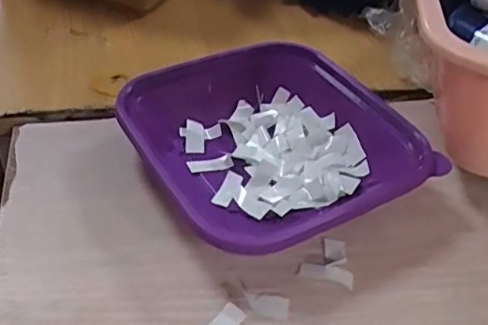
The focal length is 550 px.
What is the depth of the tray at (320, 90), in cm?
40.8
